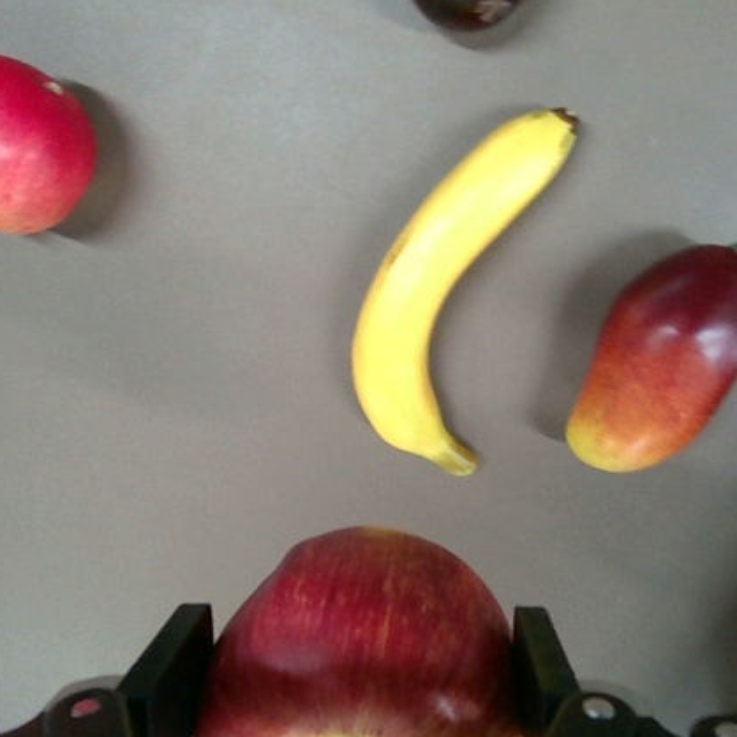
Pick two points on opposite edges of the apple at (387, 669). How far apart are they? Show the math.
Physical size ≈ 6.0 cm
Opposite edges: (210, 669), (510, 669)
Size in pixels = 510 − 210 = 300 px
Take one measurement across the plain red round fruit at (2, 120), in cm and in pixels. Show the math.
Physical size ≈ 7.5 cm
Opposite edges: (2, 57), (2, 230)
Size in pixels = 230 − 57 = 173 px
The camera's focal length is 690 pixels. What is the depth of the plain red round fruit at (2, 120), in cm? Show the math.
Depth = focal length × physical size ÷ size in pixels = 690 × 7.5 ÷ 173 = 29.9 cm
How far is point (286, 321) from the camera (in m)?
0.378
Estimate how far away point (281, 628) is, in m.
0.132
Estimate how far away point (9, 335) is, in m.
0.397
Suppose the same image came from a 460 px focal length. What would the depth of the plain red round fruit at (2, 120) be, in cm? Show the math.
Depth = focal length × physical size ÷ size in pixels = 460 × 7.5 ÷ 173 = 19.9 cm
